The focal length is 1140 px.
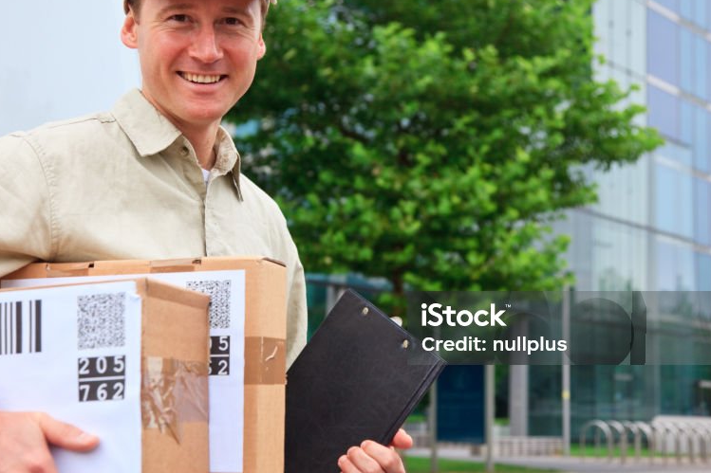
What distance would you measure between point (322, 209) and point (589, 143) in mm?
4153

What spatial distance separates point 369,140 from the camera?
14439 millimetres

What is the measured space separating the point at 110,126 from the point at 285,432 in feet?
1.94

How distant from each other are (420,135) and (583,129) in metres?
2.27

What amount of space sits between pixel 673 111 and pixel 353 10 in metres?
18.4

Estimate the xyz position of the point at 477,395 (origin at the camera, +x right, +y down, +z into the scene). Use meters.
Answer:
(1.93, 2.51, 18.17)

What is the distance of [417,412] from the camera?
22112 mm

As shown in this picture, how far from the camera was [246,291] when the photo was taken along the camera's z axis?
1555mm

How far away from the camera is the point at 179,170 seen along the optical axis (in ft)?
6.21

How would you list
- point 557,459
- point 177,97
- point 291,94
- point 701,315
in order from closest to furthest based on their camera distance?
point 177,97 → point 291,94 → point 557,459 → point 701,315

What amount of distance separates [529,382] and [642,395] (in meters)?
3.89

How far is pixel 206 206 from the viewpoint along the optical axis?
1909mm

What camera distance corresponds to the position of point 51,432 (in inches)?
54.0

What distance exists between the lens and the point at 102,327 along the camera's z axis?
1.36 m

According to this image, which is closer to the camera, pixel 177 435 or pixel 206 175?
pixel 177 435

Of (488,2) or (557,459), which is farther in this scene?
(557,459)

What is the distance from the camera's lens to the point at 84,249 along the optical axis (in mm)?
1685

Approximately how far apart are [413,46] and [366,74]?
710 mm

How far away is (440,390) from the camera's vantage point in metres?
18.0

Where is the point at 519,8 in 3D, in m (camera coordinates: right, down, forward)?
(2.06, -2.87, 14.38)

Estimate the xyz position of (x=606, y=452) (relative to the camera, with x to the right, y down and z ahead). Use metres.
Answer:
(5.39, 4.66, 24.92)

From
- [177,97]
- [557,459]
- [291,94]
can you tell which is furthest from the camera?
[557,459]

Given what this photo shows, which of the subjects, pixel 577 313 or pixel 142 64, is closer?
pixel 142 64
